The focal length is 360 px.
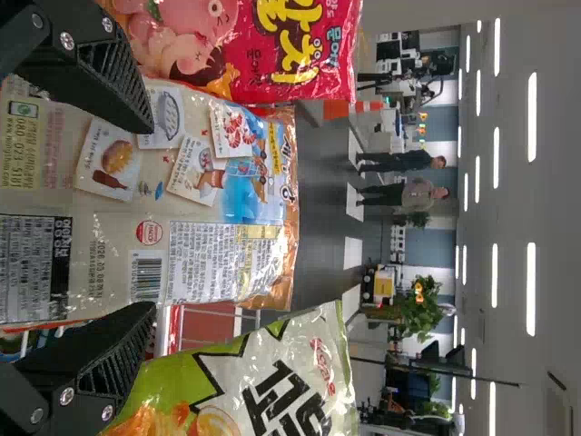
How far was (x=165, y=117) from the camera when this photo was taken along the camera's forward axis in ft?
0.716

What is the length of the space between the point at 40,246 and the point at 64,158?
4.8 centimetres

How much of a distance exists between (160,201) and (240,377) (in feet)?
0.448

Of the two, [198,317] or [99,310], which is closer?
[99,310]

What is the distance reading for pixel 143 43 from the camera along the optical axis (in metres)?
0.236

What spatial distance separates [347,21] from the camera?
293mm

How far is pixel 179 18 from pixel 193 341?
287mm

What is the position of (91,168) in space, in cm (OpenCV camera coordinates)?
(-11.1, -2.6, 19.5)

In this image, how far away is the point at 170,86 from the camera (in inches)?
8.67

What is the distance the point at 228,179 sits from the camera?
0.806 feet

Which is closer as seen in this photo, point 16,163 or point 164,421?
point 16,163

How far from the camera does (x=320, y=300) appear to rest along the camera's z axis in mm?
4326

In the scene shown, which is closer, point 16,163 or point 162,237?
point 16,163

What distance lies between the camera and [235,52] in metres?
0.264

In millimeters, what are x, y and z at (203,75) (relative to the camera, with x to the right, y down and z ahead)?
(-67, -103, 262)

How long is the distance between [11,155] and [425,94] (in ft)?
23.829

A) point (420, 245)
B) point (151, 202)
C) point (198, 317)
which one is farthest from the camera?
point (420, 245)

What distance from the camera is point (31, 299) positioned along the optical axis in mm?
185

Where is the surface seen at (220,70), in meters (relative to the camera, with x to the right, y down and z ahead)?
(-0.055, -0.109, 0.265)

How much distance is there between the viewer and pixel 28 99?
17.8cm

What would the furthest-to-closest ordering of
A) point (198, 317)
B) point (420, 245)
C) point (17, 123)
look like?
1. point (420, 245)
2. point (198, 317)
3. point (17, 123)

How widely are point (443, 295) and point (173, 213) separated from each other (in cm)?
729.9
